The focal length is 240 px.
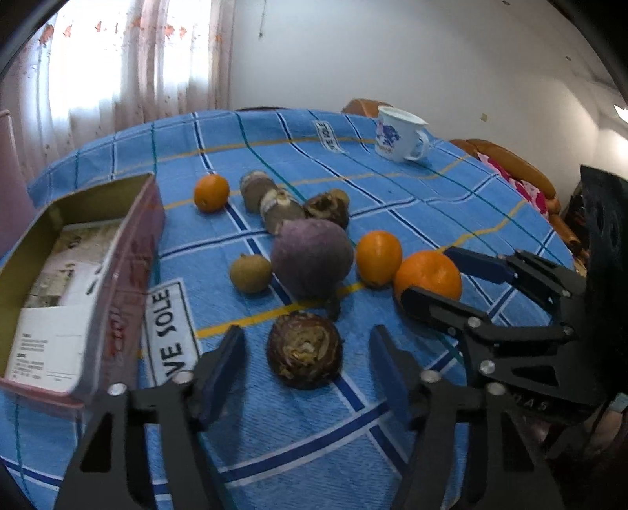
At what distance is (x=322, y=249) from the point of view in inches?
4.90

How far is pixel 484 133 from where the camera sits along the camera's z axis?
1.955 m

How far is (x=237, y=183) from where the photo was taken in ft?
0.847

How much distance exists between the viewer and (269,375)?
0.112 meters

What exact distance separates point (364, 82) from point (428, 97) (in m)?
0.725

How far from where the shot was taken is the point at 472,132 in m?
1.987

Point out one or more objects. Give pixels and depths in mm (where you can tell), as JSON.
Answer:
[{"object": "blue checked tablecloth", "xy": [393, 177], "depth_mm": 326}, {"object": "small brown fruit", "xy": [250, 273], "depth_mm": 137}, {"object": "dark brown wrinkled fruit", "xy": [304, 355], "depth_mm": 101}, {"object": "open pink tin", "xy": [79, 267]}]

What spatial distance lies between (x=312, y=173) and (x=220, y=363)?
26.7 centimetres

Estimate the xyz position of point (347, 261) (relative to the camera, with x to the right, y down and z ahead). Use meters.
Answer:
(0.023, -0.004, 0.137)

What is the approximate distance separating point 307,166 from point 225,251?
200 millimetres

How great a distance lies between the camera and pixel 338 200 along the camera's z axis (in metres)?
0.197

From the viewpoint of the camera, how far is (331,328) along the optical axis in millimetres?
115

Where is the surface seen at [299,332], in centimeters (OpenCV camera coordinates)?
(-0.4, 3.0, 10.9)

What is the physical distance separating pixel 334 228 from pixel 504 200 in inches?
14.98

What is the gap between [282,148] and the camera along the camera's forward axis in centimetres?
35.9

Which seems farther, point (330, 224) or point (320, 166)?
point (320, 166)

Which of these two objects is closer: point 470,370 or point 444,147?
point 470,370
